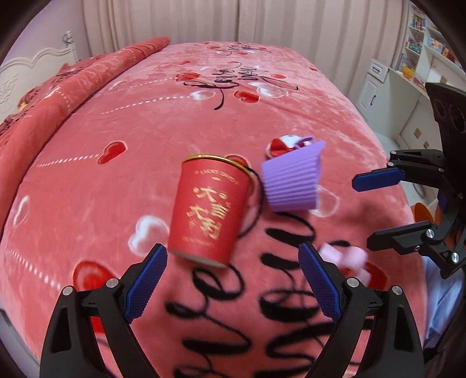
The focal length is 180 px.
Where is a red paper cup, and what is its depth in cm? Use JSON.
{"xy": [208, 211], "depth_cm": 12.9}
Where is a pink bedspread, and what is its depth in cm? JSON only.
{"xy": [146, 122], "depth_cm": 29.6}
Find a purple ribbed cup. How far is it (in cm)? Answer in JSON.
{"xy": [291, 179], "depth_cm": 15.4}
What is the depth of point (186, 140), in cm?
25.9
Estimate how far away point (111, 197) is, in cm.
20.1
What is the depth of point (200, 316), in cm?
13.4
